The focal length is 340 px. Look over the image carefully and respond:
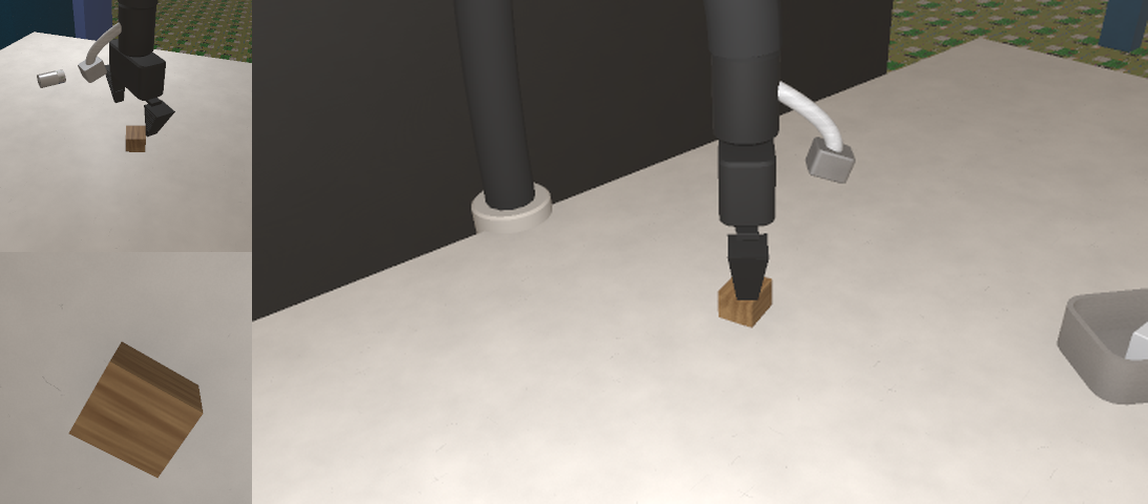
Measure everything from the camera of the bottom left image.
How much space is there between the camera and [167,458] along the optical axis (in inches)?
5.44

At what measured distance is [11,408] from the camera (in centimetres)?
17.3

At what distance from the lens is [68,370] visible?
16.2 cm

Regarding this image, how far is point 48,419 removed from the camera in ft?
0.567

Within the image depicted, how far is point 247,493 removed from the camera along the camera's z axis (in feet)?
0.569

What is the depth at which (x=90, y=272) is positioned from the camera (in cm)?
14.5

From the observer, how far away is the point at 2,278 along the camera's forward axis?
0.495 ft

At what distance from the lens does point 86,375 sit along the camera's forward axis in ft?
0.531
